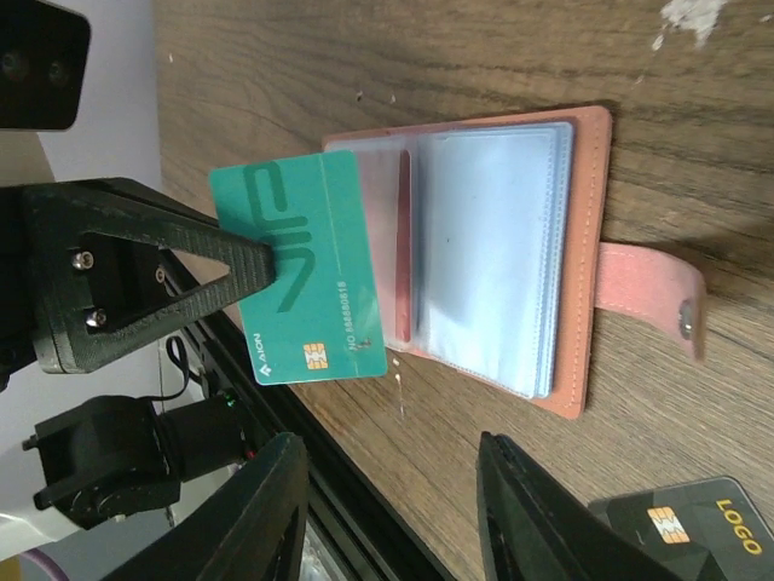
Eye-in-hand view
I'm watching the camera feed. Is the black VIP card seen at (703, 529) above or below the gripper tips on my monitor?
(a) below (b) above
a
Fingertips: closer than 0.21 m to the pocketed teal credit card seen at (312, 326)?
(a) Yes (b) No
a
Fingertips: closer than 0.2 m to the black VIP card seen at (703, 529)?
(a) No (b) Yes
b
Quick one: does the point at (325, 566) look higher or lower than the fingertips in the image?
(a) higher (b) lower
b
